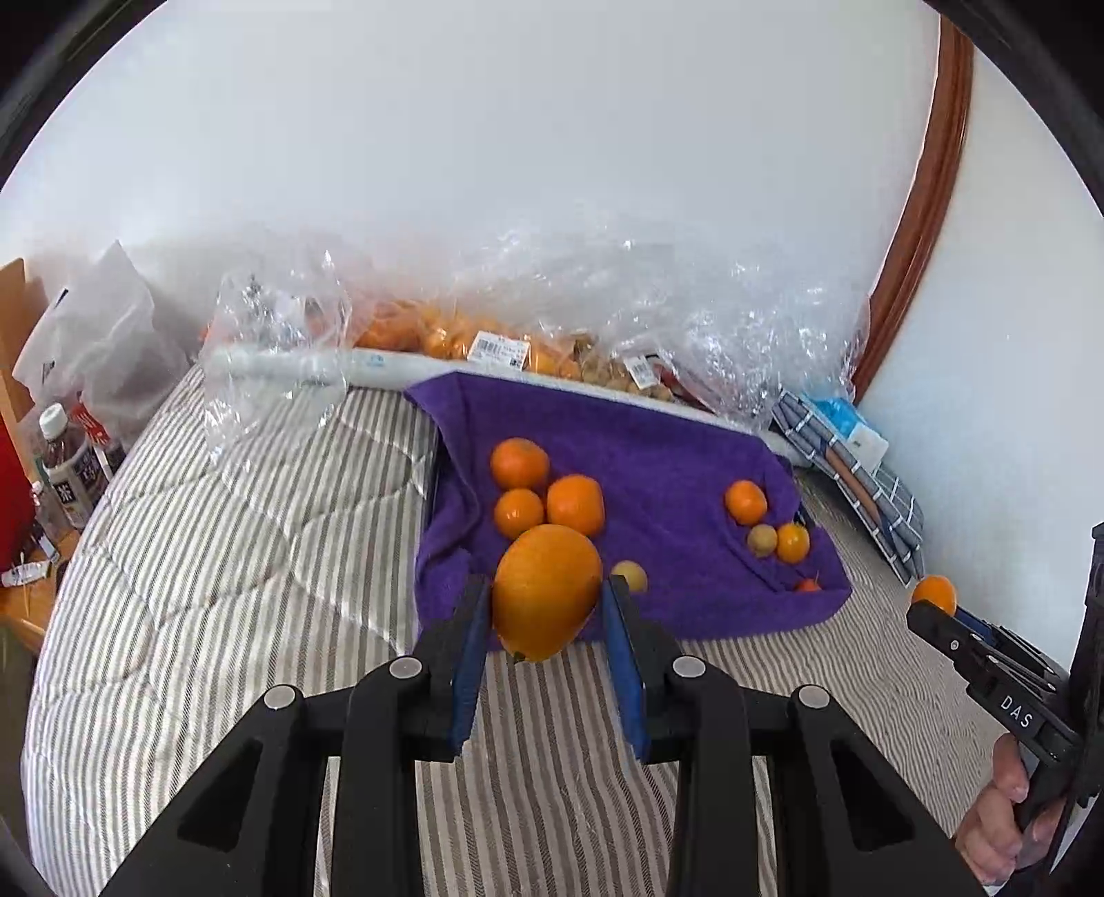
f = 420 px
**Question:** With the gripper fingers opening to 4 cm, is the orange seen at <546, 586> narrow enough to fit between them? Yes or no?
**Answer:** Yes.

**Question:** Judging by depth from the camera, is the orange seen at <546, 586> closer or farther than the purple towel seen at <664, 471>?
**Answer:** Closer.

